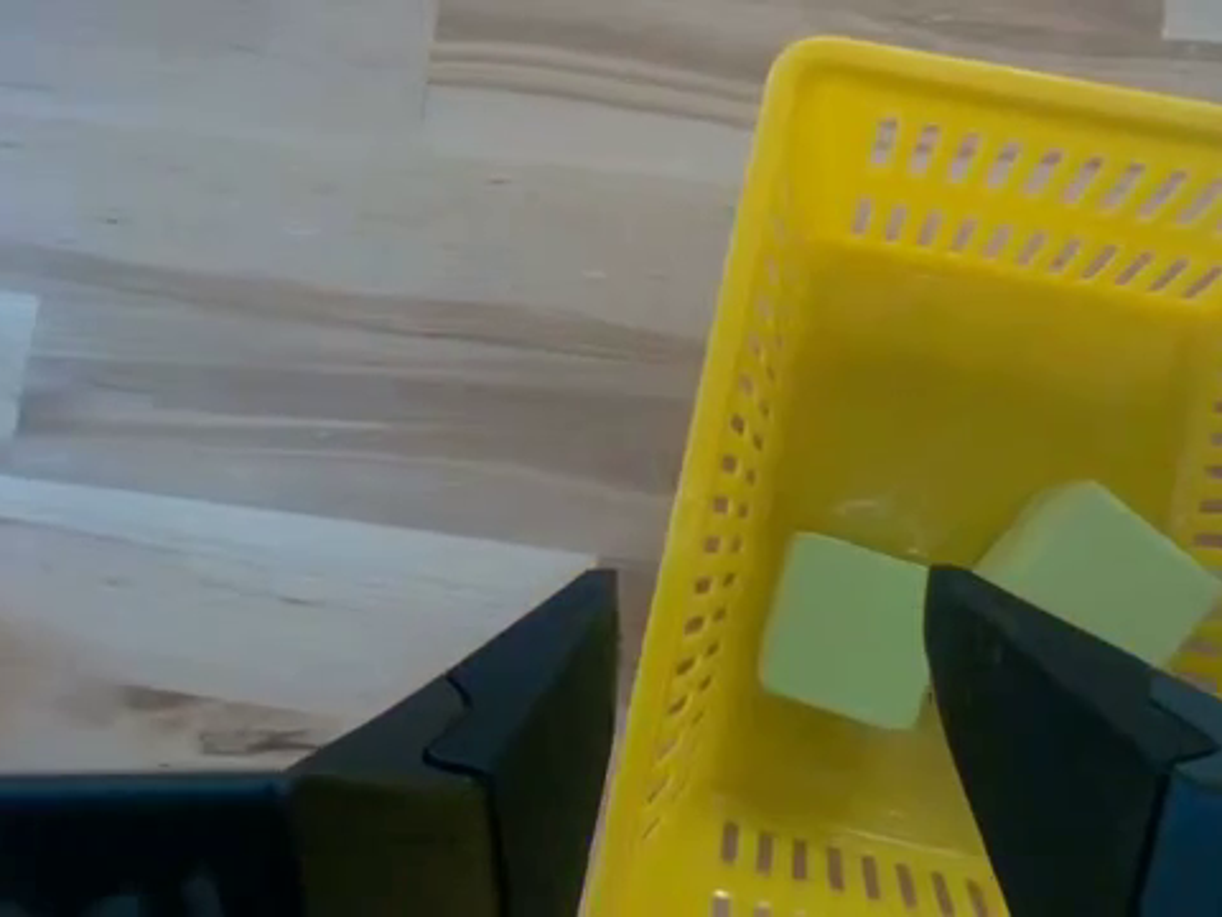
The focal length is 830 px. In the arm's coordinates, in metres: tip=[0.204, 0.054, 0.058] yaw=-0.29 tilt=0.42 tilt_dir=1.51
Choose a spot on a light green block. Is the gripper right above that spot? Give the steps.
Light green block: at (843, 648)
Going straight down, the gripper lands at: (785, 575)
Offset right in the picture ≈ 0.010 m
Offset up in the picture ≈ -0.014 m
Picture right, in the arm's axes = (cos(yaw), sin(yaw)) = (cos(-0.29), sin(-0.29)) = (0.958, -0.286)
Picture up, in the arm's axes = (-sin(yaw), cos(yaw)) = (0.286, 0.958)
Move = offset right · picture right + offset up · picture up = 0.010 · (0.958, -0.286) + (-0.014) · (0.286, 0.958) = (0.006, -0.016) m
New position = tip + move = (0.204, 0.054) + (0.006, -0.016) = (0.210, 0.038) m
Distance to move = √(0.006² + (-0.016)²) = 0.017 m
Lined up (within 0.02 m)? 0.017 < 0.02, so yes
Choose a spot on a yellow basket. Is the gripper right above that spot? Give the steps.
Yellow basket: at (1136, 291)
Going straight down, the gripper lands at: (785, 575)
Offset right in the picture ≈ 0.075 m
Offset up in the picture ≈ 0.059 m
Picture right, in the arm's axes = (cos(yaw), sin(yaw)) = (cos(-0.29), sin(-0.29)) = (0.958, -0.286)
Picture up, in the arm's axes = (-sin(yaw), cos(yaw)) = (0.286, 0.958)
Move = offset right · picture right + offset up · picture up = 0.075 · (0.958, -0.286) + 0.059 · (0.286, 0.958) = (0.089, 0.035) m
New position = tip + move = (0.204, 0.054) + (0.089, 0.035) = (0.293, 0.089) m
Distance to move = √(0.089² + 0.035²) = 0.096 m
Lined up (within 0.02 m)? 0.096 ≥ 0.02, so no
